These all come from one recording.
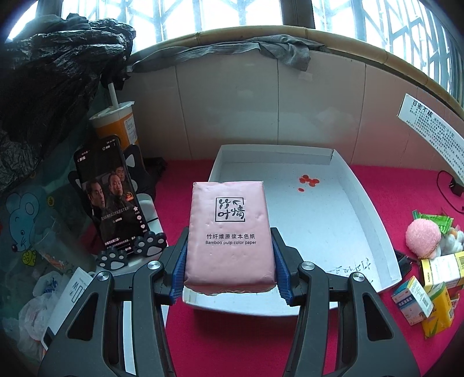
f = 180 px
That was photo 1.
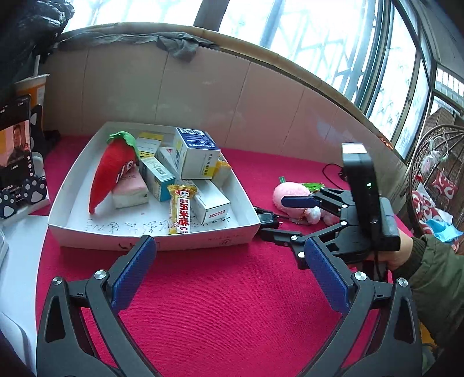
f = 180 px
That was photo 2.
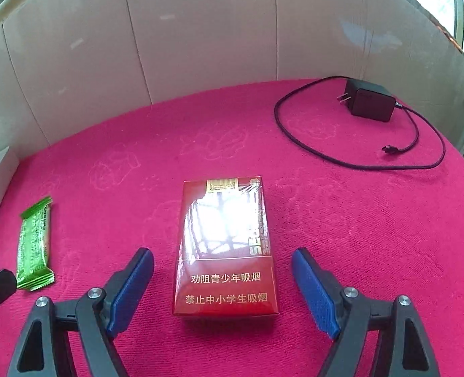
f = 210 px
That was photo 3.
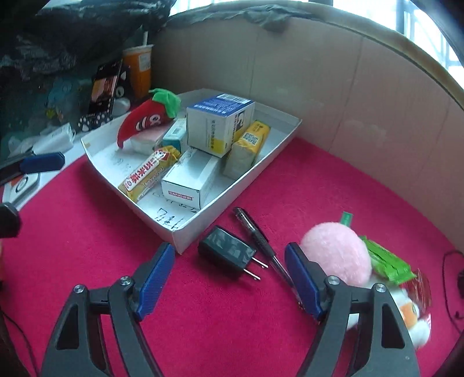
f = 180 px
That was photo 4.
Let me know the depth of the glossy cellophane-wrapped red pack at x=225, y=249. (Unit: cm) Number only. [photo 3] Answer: 9.9
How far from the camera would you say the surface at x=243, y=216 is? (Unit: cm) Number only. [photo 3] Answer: 11.0
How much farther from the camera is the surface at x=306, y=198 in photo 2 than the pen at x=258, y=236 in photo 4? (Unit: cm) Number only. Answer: 9.1
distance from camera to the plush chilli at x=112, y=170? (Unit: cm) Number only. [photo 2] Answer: 18.4
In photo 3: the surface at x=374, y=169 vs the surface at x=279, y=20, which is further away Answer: surface at x=279, y=20
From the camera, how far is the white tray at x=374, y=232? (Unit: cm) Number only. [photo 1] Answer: 19.1
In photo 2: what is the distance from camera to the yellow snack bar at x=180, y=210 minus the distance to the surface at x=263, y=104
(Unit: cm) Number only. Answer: -24.2
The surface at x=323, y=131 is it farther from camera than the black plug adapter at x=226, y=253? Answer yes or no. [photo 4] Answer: Yes.
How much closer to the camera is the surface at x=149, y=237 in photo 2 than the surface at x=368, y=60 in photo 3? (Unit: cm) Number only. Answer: 18.7
